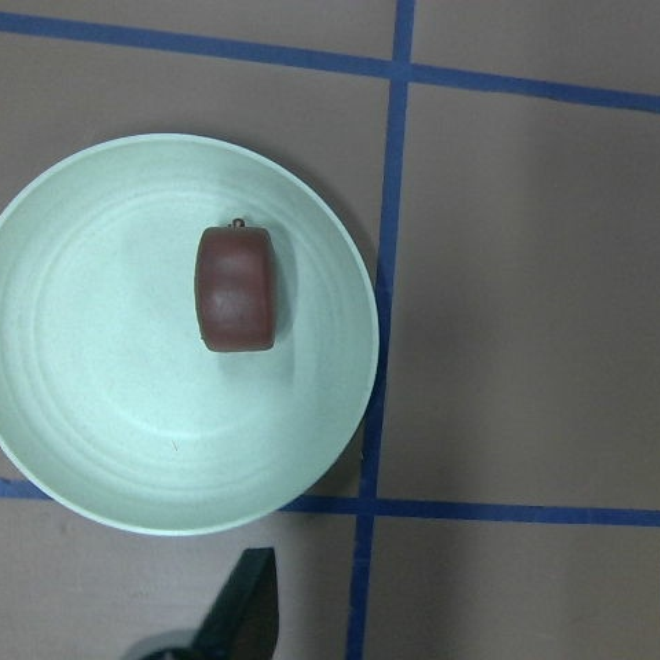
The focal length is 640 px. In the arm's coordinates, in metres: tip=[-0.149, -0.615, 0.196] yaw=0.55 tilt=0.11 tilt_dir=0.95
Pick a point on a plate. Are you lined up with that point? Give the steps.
Plate: at (156, 433)
Where the gripper would land: (403, 412)
Error right in the image ≈ -0.133 m
Error up in the image ≈ -0.006 m
Image right, in the arm's axes = (cos(yaw), sin(yaw)) = (cos(0.55), sin(0.55)) = (0.853, 0.523)
Image up, in the arm's axes = (-sin(yaw), cos(yaw)) = (-0.523, 0.853)
Move = error right × image right + error up × image up = -0.133 × (0.853, 0.523) + (-0.006) × (-0.523, 0.853) = (-0.110, -0.075) m
Target = tip + move = (-0.149, -0.615) + (-0.110, -0.075) = (-0.259, -0.690) m
Distance to move = √((-0.110)² + (-0.075)²) = 0.133 m
Lined up (within 0.02 m)? 0.133 ≥ 0.02, so no
